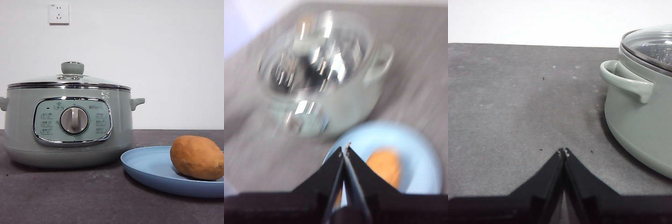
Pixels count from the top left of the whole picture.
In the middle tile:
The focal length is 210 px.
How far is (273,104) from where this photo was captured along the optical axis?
399 mm

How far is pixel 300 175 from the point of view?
1.366 feet

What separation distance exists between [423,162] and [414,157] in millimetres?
19

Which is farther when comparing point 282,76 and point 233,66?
point 233,66

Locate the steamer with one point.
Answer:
(326, 70)

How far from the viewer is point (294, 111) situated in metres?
0.377

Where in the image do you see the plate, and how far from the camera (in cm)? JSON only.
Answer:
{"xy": [415, 144], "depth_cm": 37.7}

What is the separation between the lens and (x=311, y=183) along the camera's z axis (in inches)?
3.41

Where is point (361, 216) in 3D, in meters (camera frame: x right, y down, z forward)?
(0.009, 0.036, 0.072)

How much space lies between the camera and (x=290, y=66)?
1.603 feet

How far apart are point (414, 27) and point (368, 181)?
2.215 feet

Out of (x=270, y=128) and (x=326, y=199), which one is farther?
(x=270, y=128)

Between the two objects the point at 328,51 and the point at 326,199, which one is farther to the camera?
the point at 328,51

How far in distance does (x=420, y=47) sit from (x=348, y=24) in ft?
0.786

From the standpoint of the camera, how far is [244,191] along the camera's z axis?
425mm

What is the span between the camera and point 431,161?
34.7 cm

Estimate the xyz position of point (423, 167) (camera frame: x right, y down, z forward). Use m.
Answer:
(0.149, 0.095, 0.353)

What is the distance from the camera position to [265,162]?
1.503 feet

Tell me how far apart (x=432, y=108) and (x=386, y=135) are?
0.388 ft
